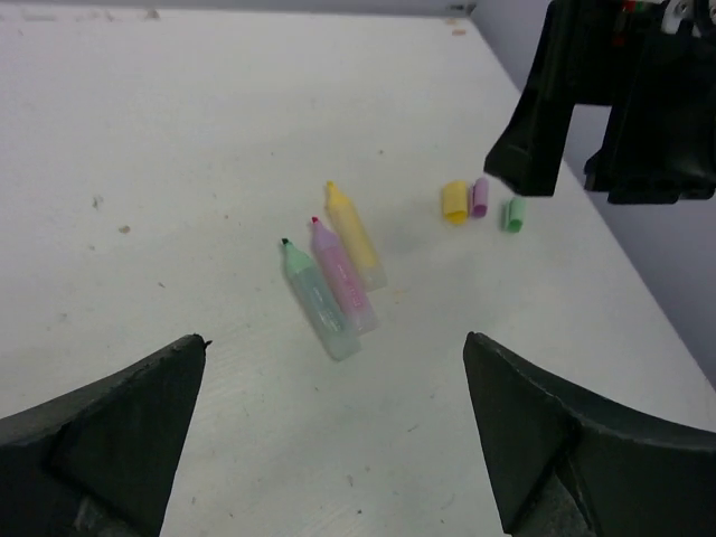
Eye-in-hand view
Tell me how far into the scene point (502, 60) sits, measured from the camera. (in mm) 659 millimetres, roughly.
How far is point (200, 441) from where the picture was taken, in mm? Depth: 268 millimetres.
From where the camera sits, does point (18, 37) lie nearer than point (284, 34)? Yes.
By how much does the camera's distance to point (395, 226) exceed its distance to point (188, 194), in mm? Depth difference is 75 millimetres.
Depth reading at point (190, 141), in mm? Its depth is about 349 millimetres.
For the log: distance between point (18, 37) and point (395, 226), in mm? I'd say 327 millimetres.
